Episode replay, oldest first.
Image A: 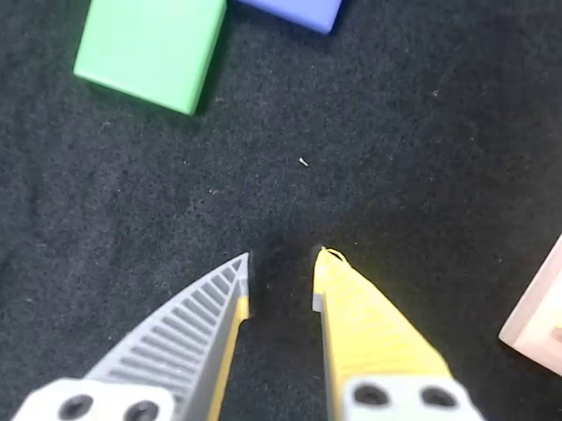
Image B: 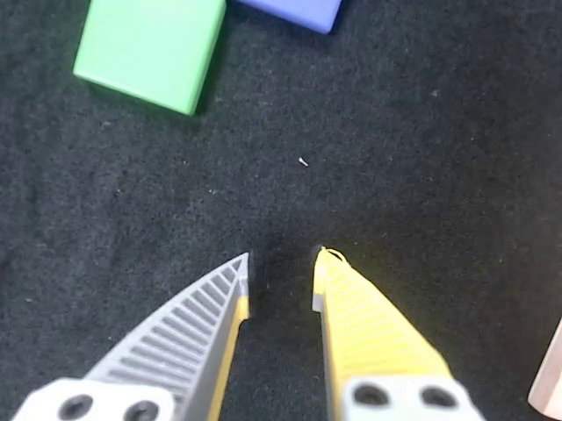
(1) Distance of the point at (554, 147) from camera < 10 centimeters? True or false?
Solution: false
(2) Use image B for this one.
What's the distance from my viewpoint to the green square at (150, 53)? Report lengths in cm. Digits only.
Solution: 11.9
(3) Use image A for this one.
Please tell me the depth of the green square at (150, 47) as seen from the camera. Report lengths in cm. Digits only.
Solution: 11.8
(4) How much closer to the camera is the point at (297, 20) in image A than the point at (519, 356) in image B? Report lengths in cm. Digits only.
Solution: 2.2
